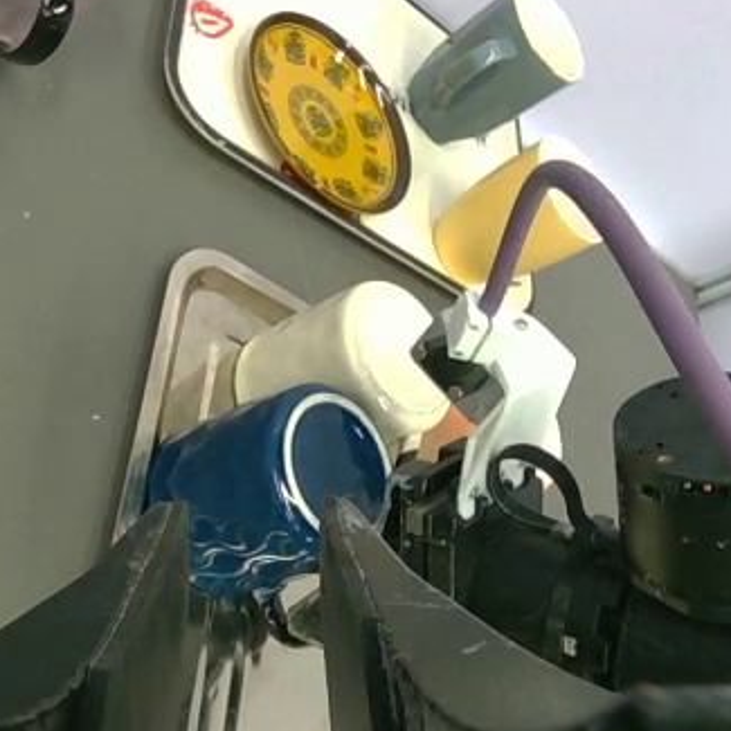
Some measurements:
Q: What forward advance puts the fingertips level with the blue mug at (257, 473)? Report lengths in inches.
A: 5.3 in
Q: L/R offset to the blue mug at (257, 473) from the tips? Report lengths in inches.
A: right: 0.1 in
